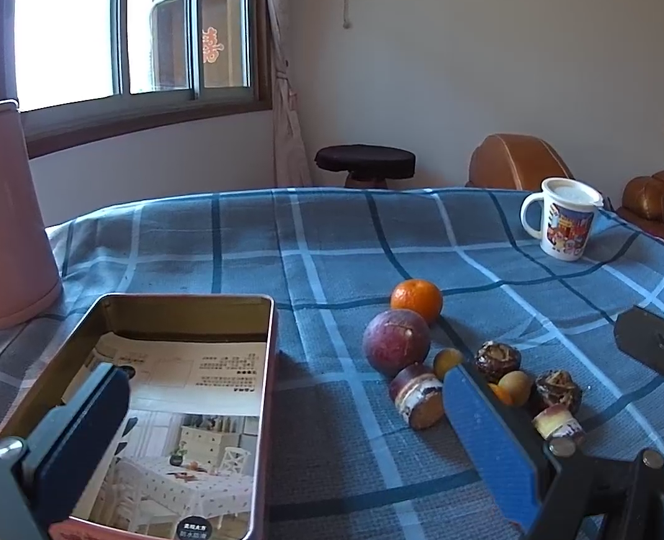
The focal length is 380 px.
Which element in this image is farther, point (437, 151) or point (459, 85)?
point (437, 151)

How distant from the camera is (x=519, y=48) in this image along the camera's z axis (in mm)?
1958

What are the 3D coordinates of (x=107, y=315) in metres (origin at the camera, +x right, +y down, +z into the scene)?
(-0.190, 0.041, 0.282)

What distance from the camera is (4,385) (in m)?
0.21

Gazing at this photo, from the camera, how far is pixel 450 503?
179mm

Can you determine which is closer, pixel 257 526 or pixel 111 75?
pixel 257 526

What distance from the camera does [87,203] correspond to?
3.661 feet

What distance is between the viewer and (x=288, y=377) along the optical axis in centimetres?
27.5

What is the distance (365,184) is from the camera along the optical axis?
219.2cm

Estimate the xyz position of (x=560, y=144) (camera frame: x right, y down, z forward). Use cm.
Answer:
(158.1, -81.9, 214.7)

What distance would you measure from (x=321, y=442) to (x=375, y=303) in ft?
0.58

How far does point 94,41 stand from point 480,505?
1653mm

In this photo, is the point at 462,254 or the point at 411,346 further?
the point at 462,254

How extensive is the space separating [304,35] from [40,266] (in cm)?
258.8

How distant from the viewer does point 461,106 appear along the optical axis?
2.26m

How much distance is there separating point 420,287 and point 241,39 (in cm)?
231.7

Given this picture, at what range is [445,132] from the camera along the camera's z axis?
7.750 ft

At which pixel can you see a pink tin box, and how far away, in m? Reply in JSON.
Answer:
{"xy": [171, 430], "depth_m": 0.215}
